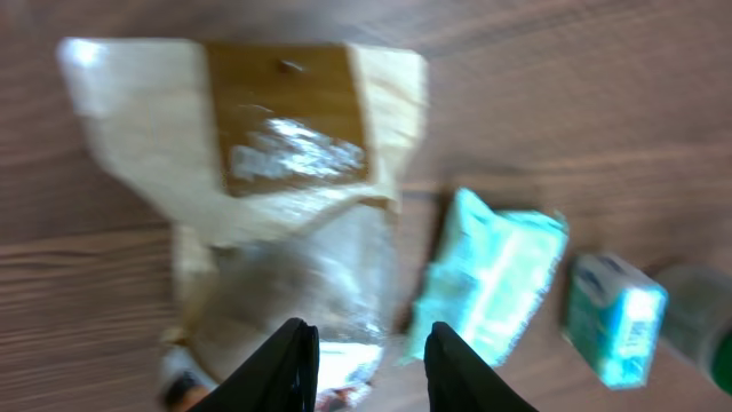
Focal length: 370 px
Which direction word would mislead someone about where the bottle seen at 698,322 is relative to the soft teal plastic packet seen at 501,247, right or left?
left

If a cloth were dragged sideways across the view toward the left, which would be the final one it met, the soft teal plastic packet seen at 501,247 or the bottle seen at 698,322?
the soft teal plastic packet

